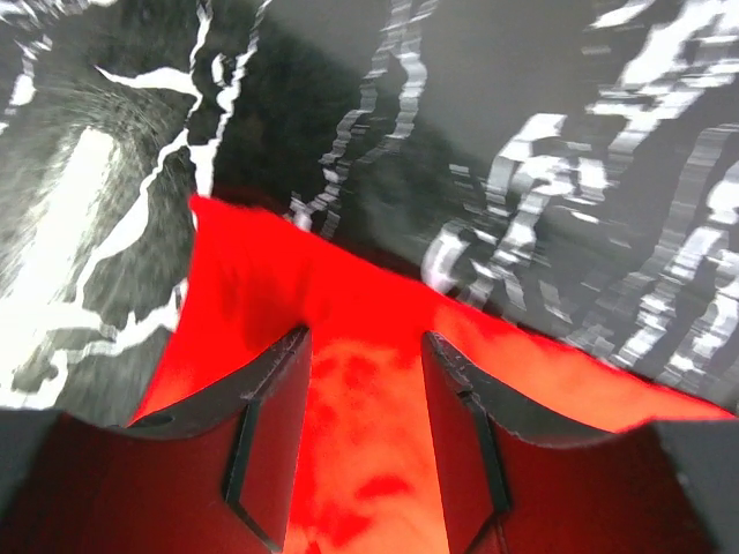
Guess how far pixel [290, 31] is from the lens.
12.2 cm, roughly.
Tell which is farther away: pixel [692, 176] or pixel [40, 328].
Pixel [692, 176] is farther.
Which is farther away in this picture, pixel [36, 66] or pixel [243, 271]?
Pixel [243, 271], I'd say.
